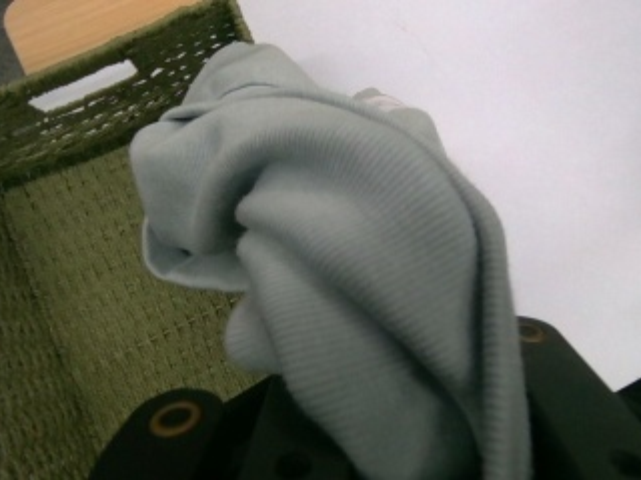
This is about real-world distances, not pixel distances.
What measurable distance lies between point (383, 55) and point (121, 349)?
359mm

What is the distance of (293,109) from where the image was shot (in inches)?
2.94

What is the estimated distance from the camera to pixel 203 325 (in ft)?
1.26

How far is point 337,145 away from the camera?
0.07 m

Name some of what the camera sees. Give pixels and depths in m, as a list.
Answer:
- ribbed grey cloth [361, 261]: 0.063 m
- basket [29, 261]: 0.395 m

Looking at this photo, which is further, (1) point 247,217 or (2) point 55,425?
(2) point 55,425

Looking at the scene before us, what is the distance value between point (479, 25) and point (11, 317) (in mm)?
485

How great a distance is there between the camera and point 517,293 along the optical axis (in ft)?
1.28

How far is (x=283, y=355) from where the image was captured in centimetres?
6.6

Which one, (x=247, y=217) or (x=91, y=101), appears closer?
(x=247, y=217)

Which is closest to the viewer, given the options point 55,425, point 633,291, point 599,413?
point 599,413

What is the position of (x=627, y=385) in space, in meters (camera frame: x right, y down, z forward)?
(0.286, 0.135, 0.380)

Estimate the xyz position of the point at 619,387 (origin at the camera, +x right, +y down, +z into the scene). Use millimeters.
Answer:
(277, 136, 378)

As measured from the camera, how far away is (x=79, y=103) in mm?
349

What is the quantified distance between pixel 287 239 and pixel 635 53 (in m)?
0.51

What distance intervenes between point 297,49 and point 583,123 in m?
0.29

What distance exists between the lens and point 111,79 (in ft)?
1.34

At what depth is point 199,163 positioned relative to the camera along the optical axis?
0.287 ft
